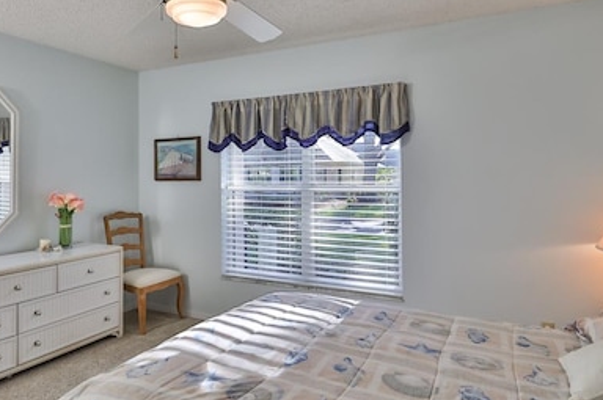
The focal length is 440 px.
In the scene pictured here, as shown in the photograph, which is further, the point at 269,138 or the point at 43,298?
the point at 269,138

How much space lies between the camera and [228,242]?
412cm

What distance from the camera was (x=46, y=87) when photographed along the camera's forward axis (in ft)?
11.7

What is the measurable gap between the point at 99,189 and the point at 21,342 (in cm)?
157

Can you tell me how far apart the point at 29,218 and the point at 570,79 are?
414cm

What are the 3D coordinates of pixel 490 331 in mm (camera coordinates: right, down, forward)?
(892, 621, 2163)

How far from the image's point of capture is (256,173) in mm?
3989

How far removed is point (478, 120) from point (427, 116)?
35 cm

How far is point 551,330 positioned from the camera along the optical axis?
221 centimetres

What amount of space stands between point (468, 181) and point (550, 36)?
1077mm

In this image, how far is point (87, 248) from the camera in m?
3.61

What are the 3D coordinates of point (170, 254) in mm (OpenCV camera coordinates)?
(-1324, 543, 4370)

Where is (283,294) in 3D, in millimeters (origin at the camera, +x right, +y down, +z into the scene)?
(-120, 580, 2755)

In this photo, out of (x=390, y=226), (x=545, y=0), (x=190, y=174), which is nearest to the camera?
(x=545, y=0)

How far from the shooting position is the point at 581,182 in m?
2.92

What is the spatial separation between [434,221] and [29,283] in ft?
9.56

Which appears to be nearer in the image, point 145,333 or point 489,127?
point 489,127

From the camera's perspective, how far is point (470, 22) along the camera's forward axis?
3.14 meters

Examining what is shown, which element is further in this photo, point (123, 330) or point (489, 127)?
point (123, 330)

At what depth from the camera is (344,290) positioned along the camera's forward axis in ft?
12.1

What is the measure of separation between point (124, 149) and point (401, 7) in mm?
2941

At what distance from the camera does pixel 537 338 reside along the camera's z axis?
6.85 feet

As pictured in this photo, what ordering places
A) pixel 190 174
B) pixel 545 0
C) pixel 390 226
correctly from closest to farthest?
pixel 545 0
pixel 390 226
pixel 190 174
